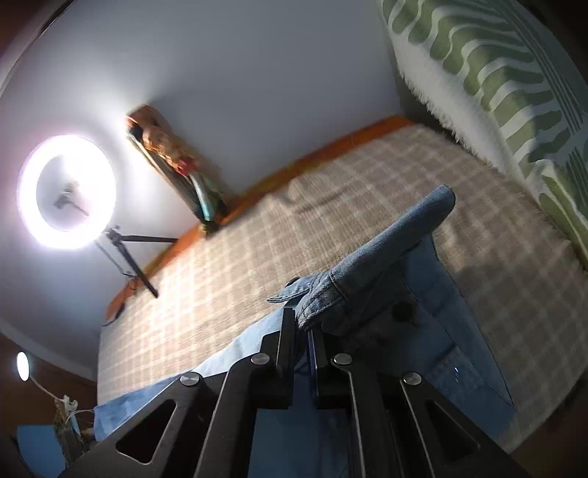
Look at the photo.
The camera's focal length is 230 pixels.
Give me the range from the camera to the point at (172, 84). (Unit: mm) Estimated at 297 millimetres.
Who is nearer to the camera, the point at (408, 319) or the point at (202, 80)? The point at (408, 319) is closer to the camera.
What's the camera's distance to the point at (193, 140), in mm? 393 millimetres from the camera.
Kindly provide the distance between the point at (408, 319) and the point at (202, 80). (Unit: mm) Somewhere around 498 millimetres.
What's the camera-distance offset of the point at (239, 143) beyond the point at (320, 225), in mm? About 97 millimetres.
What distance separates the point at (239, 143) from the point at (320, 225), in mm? 272 millimetres or so.
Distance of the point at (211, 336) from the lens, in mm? I'd estimate 326 millimetres.
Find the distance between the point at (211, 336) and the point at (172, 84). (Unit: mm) ~463 millimetres
